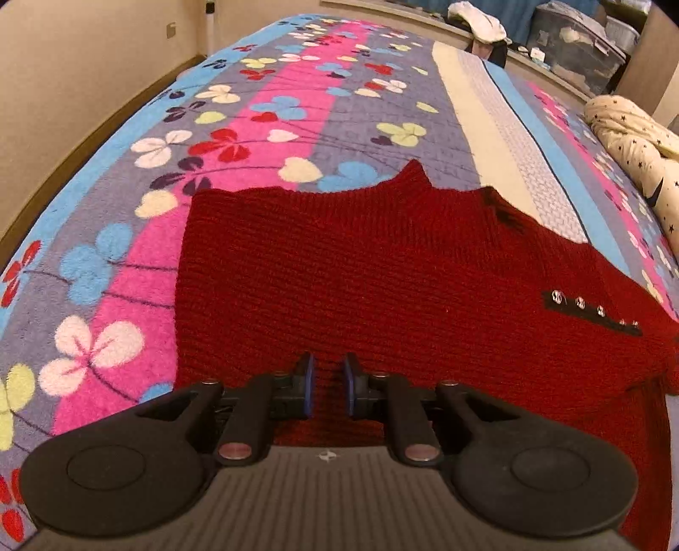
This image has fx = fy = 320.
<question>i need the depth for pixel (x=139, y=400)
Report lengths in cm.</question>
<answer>15.2 cm or so.</answer>
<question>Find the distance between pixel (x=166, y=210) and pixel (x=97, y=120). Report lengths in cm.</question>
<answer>Somewhere around 127.4 cm.</answer>
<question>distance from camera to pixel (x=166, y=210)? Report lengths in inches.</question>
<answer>Roughly 9.3 in from the viewpoint.</answer>
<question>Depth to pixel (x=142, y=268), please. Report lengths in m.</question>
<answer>0.202 m, roughly.</answer>
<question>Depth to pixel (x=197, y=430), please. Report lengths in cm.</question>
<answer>6.7 cm from the camera.</answer>
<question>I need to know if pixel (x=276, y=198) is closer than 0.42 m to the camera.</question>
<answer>yes</answer>
